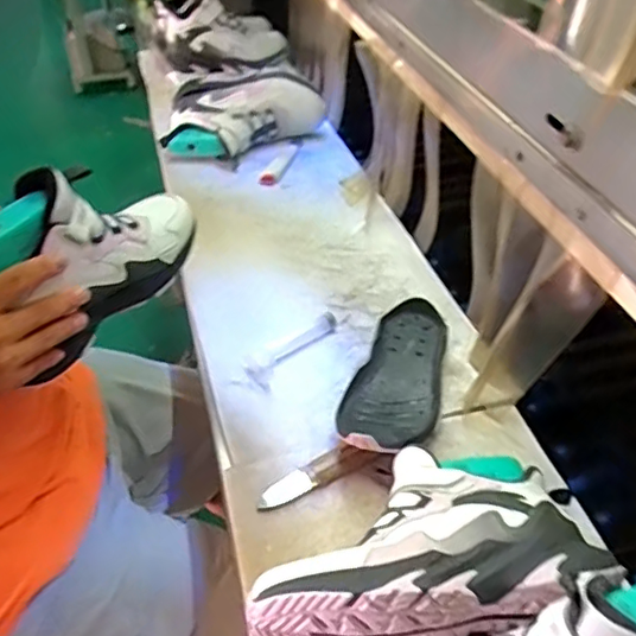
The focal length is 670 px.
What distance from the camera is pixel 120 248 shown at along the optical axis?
62.1 cm

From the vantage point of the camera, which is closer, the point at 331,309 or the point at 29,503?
the point at 29,503

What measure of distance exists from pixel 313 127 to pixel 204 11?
0.386 metres

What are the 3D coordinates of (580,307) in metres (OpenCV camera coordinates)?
(0.206, -0.008, 0.526)

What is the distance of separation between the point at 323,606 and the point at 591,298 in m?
0.304

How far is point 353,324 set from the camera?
0.778m

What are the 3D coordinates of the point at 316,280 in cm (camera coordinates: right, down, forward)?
(-0.2, -4.7, 85.0)

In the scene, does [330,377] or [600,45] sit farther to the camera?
[330,377]

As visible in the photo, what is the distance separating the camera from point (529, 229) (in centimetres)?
60.6

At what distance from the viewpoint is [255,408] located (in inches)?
26.92

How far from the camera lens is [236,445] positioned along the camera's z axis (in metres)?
0.634

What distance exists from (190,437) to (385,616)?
0.584m

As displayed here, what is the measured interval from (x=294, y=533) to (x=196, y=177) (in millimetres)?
648

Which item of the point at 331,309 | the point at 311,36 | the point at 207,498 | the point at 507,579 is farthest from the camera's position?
the point at 311,36

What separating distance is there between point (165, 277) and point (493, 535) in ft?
1.336

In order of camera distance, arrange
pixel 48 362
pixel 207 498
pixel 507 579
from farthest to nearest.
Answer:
pixel 207 498
pixel 48 362
pixel 507 579

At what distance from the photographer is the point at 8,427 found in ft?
2.129

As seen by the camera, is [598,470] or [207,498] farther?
[207,498]

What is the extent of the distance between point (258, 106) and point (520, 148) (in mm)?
607

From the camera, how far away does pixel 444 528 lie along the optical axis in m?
0.484

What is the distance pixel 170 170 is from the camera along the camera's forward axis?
3.490ft

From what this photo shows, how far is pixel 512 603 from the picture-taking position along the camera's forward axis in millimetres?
452

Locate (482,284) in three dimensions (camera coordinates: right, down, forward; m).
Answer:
(0.177, -0.036, 0.722)
